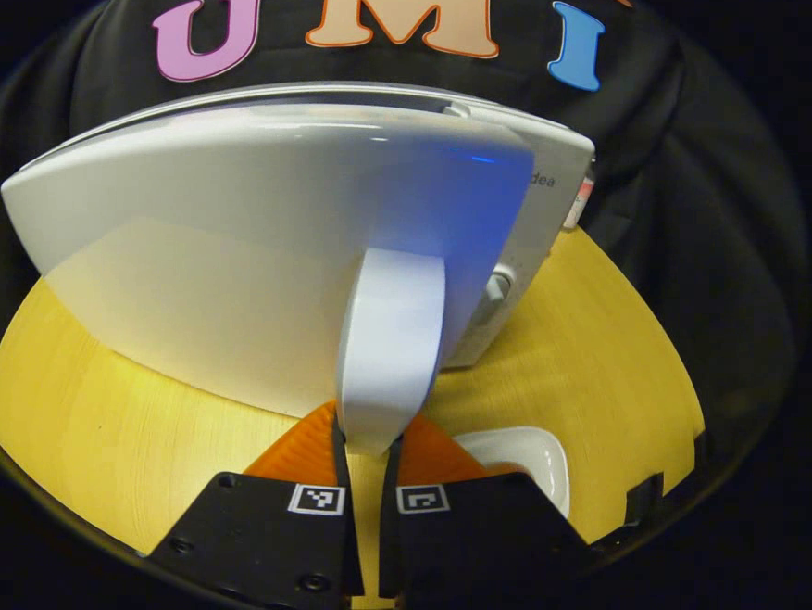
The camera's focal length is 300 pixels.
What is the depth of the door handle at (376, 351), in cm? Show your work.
Real size ≈ 2.7 cm
Edge pixels: (340, 346), (438, 360)
Apparent size = √((438 − 340)² + (360 − 346)²) = 99 px
Depth = focal length × real size ÷ apparent size = 300 × 2.7 ÷ 99 = 8.2 cm
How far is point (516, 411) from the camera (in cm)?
22.7
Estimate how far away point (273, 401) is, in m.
0.188
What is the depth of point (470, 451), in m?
0.188
